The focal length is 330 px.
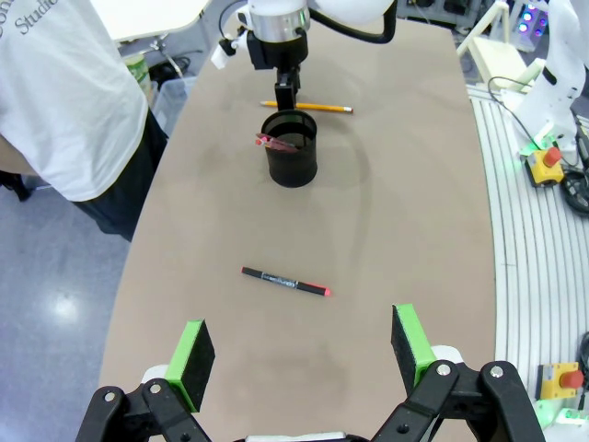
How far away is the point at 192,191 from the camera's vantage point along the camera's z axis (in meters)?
0.56

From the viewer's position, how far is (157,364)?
448 millimetres

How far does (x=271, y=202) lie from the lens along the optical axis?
21.38 inches

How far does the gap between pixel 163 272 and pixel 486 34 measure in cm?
277.6

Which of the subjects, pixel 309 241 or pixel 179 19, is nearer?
pixel 309 241

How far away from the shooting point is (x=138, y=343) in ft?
1.51

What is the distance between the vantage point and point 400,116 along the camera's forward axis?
0.60 m

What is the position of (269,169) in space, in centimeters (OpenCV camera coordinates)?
(-4.5, -10.2, 56.7)

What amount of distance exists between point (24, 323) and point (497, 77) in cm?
248.1

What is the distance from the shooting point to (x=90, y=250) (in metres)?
1.57

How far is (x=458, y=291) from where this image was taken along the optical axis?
0.47 metres

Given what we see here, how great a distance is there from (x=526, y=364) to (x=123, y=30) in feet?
4.47

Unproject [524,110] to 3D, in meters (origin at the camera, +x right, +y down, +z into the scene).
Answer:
(0.604, -0.312, 0.700)

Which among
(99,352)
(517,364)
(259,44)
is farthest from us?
(99,352)

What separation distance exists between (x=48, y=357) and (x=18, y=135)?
150.3cm

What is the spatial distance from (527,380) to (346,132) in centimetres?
61.5

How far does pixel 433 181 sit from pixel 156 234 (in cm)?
48.1

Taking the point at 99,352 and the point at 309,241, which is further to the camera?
the point at 99,352

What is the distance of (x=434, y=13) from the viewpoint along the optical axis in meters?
1.90

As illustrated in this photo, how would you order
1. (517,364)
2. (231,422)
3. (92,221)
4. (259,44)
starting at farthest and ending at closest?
1. (92,221)
2. (517,364)
3. (259,44)
4. (231,422)

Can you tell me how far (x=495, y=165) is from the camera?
0.70 m

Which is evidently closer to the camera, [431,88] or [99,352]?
[431,88]

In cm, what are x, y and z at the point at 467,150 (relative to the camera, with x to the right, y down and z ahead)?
(32.5, -14.9, 56.4)
